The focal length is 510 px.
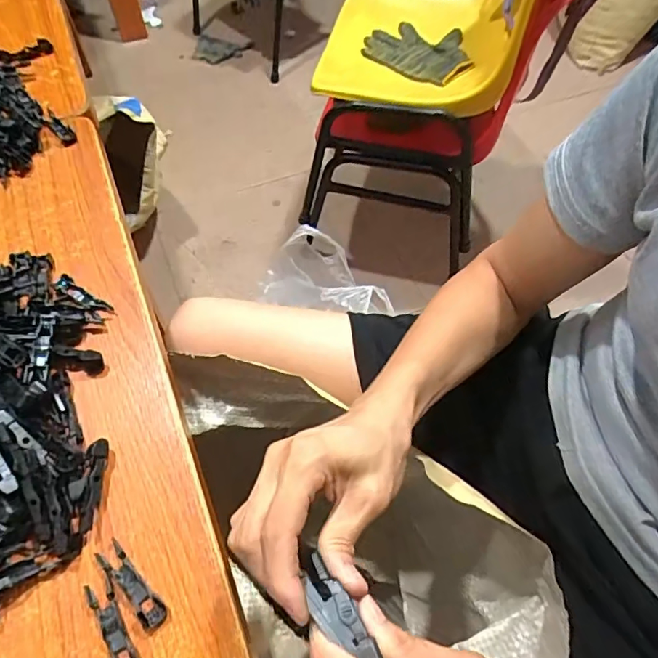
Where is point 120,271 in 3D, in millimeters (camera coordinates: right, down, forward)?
(-167, -46, 411)

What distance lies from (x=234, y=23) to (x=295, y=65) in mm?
382

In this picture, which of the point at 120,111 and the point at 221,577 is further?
the point at 120,111

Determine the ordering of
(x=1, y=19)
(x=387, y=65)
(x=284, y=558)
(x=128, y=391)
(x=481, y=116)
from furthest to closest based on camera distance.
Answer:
1. (x=387, y=65)
2. (x=481, y=116)
3. (x=1, y=19)
4. (x=128, y=391)
5. (x=284, y=558)

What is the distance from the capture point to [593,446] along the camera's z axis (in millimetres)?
354

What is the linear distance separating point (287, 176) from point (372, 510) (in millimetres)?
1242

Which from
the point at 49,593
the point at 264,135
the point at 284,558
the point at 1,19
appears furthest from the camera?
the point at 264,135

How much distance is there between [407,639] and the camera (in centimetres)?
22.0

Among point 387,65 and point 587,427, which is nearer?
point 587,427

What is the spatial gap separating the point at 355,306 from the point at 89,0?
172.1 centimetres

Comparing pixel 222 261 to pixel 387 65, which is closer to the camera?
pixel 387 65

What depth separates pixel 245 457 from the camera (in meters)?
0.586

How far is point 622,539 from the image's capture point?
33.9 cm

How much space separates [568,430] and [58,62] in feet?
2.034

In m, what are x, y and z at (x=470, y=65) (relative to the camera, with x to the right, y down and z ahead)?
(0.257, -0.476, 0.928)

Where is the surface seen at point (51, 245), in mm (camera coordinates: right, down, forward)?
(-229, -69, 423)

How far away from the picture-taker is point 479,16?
101.7 cm

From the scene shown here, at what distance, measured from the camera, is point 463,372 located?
0.371 metres

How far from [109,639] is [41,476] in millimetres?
101

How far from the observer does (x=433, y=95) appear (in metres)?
0.878

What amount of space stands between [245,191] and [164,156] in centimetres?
25.7

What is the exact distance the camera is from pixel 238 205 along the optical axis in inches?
52.22

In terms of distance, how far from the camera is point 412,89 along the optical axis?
894mm
